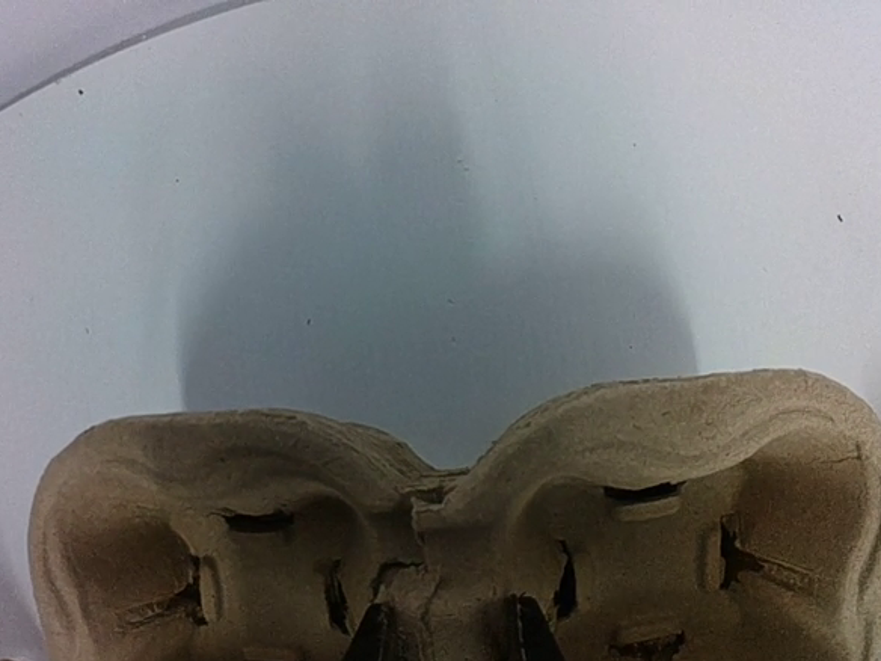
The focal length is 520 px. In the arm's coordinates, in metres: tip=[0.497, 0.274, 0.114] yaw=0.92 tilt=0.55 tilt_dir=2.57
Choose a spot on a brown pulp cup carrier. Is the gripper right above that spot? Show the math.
Brown pulp cup carrier: pixel (700, 528)
Where the gripper would land: (453, 627)
Error right in the picture ≈ 0.067 m
Error up in the picture ≈ 0.008 m
Picture right, in the arm's axes = (cos(yaw), sin(yaw)) = (cos(0.92), sin(0.92)) = (0.606, 0.796)
Picture up, in the arm's axes = (-sin(yaw), cos(yaw)) = (-0.796, 0.606)
Move = error right * picture right + error up * picture up = 0.067 * (0.606, 0.796) + 0.008 * (-0.796, 0.606) = (0.034, 0.058) m
Target = tip + move = (0.497, 0.274) + (0.034, 0.058) = (0.531, 0.332) m
Distance to move = sqrt(0.034^2 + 0.058^2) = 0.067 m
Lined up (within 0.02 m)? 0.067 >= 0.02, so no
